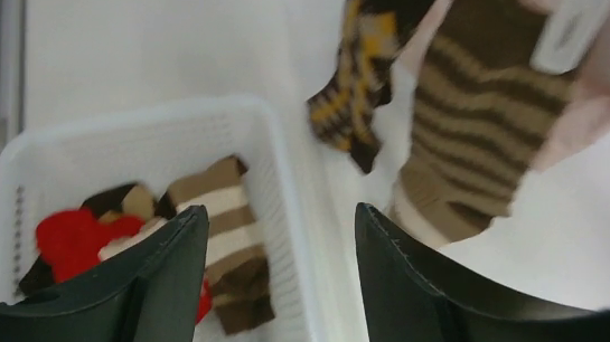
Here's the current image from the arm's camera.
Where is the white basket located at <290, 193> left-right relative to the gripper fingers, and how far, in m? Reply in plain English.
With respect to the gripper tips, the lateral displacement of the white basket located at <290, 193> is 0.012 m right.

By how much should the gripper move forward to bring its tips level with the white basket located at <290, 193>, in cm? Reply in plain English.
The remaining forward travel before the fingers are even with the white basket located at <290, 193> is 14.5 cm.

